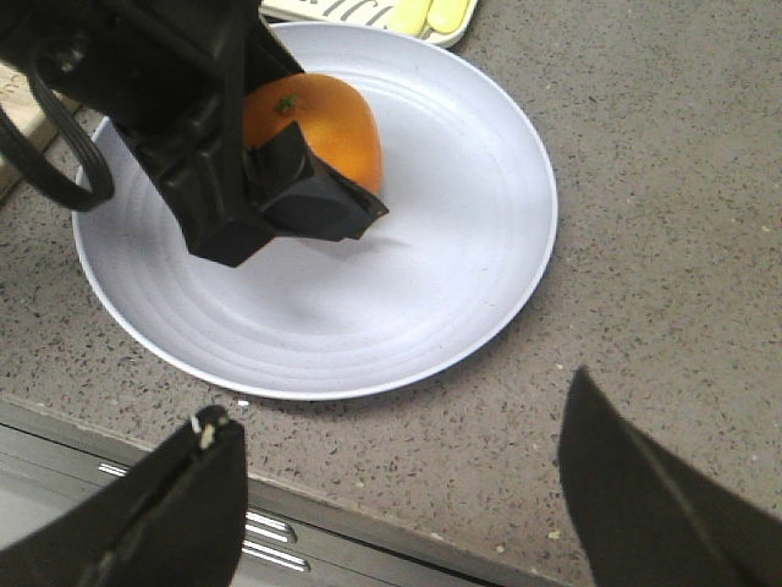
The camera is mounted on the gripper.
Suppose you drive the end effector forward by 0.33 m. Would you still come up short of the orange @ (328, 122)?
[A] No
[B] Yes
A
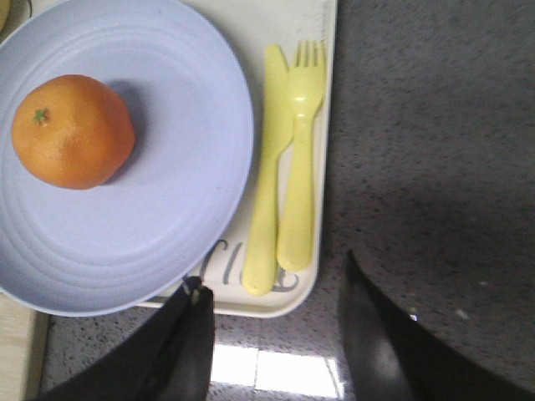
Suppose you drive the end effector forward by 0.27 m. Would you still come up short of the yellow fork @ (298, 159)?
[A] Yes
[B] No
B
